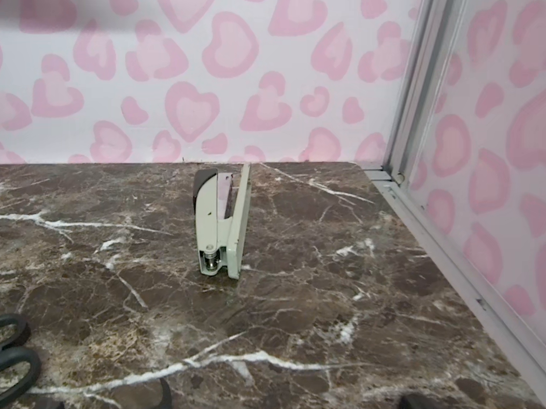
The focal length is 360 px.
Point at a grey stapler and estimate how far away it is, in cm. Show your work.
Location: (219, 227)
Edge pixels: (195, 221), (246, 221)
Span in pixels = 246 - 195 = 51 px
True span ~ 4.7 cm
Depth = focal length * true span / span in pixels = 360 * 4.7 / 51 = 33.2 cm
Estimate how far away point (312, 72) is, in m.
0.472
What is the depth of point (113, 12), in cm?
43.2
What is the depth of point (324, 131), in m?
0.509
